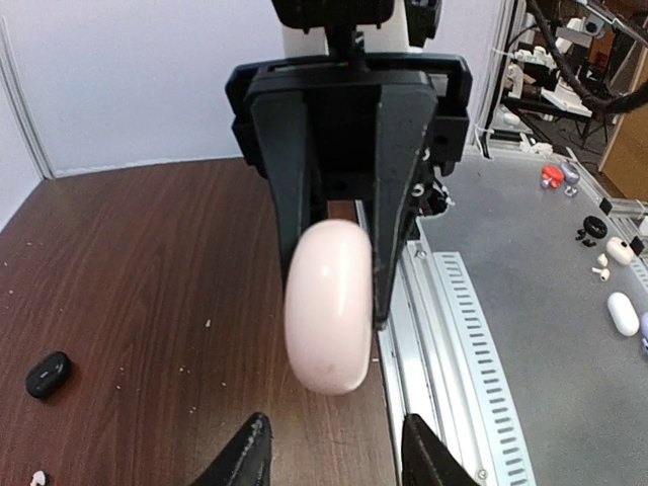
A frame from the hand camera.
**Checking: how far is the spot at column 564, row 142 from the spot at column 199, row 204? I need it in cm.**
331.5cm

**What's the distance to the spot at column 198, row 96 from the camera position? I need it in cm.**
57.2cm

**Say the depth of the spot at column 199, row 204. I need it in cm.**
50.7cm

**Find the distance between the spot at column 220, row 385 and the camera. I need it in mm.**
305mm

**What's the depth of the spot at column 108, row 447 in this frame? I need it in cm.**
24.5cm

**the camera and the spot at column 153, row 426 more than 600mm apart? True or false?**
false

